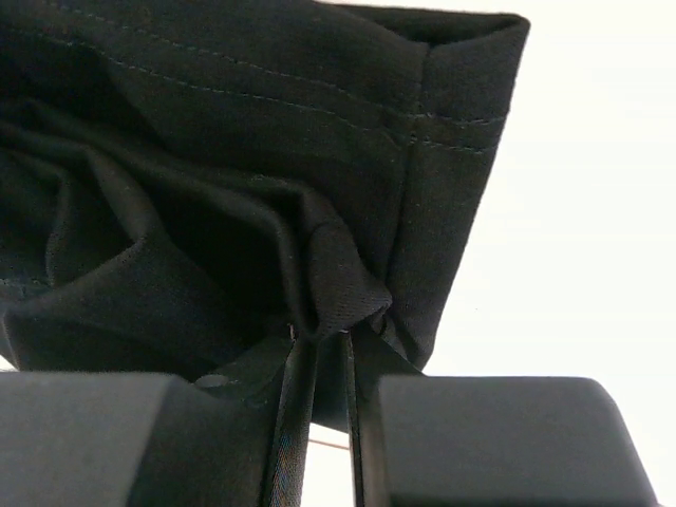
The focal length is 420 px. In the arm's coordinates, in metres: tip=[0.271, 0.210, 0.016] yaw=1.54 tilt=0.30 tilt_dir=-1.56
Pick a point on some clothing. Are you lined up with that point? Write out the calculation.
Clothing: pixel (211, 158)
Where the gripper would land: (338, 284)
Offset right in the picture: about -0.039 m
Offset up in the picture: about 0.050 m
Picture right, in the arm's axes = (cos(yaw), sin(yaw)) = (cos(1.54), sin(1.54)) = (0.031, 1.000)
Picture up, in the arm's axes = (-sin(yaw), cos(yaw)) = (-1.000, 0.031)
Move = offset right * picture right + offset up * picture up = -0.039 * (0.031, 1.000) + 0.050 * (-1.000, 0.031) = (-0.051, -0.037) m
Goal = tip + move = (0.271, 0.210) + (-0.051, -0.037) = (0.220, 0.173) m
Distance to move = sqrt((-0.051)^2 + (-0.037)^2) = 0.063 m
Lined up (within 0.02 m)? 0.063 >= 0.02, so no
